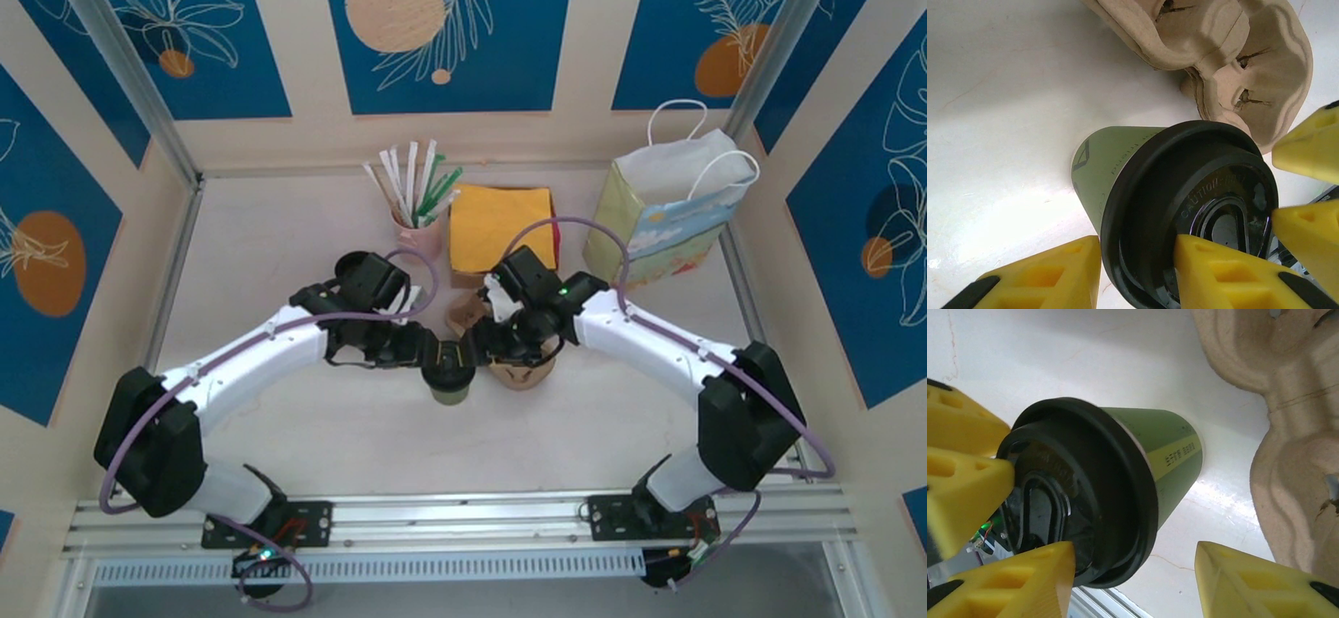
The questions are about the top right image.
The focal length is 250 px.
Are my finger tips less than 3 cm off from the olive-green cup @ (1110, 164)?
no

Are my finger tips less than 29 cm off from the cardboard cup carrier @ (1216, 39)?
yes

